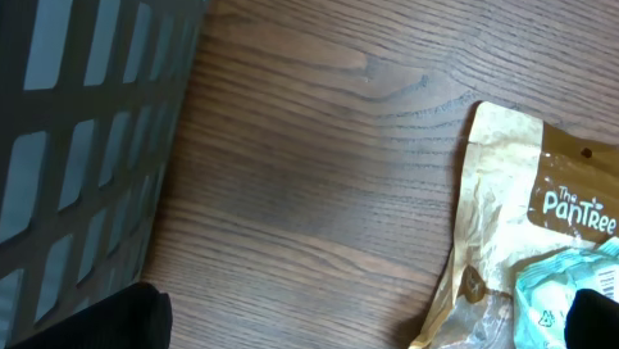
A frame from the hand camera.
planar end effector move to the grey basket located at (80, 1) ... 3 in to the left; 2 in up
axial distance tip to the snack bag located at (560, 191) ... 6 in
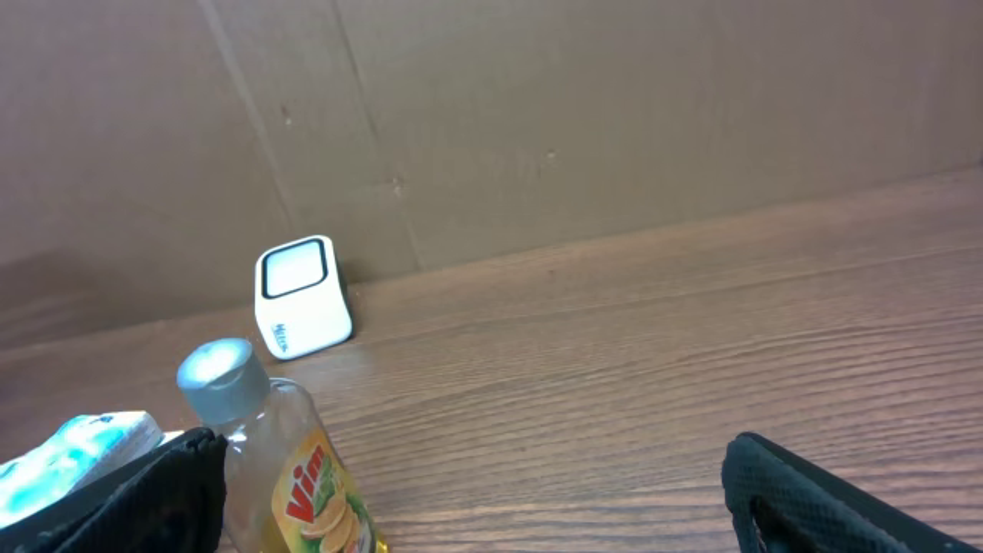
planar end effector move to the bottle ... 3 in to the left; 5 in down
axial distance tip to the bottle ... 3 in
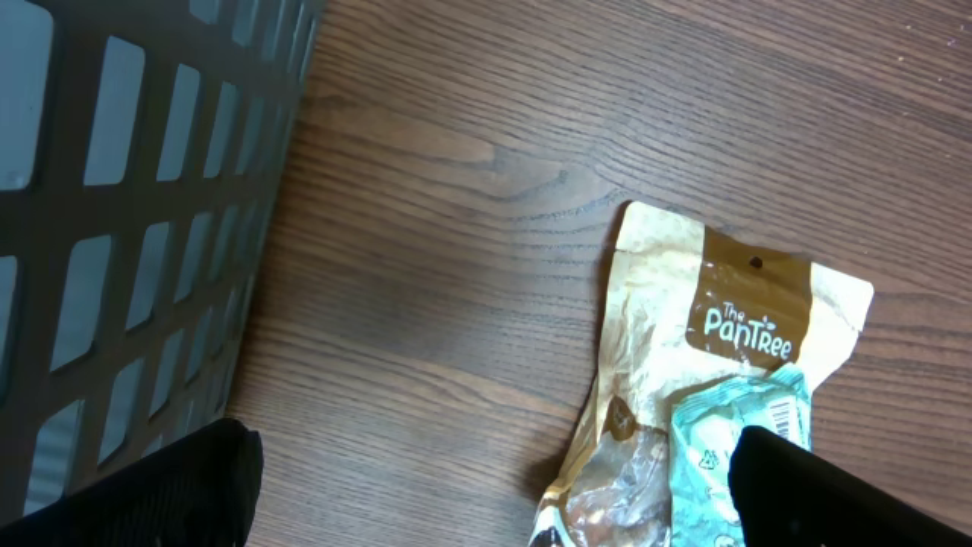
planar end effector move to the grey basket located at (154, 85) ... 3 in to the left; 2 in up
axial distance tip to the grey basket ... 2 in
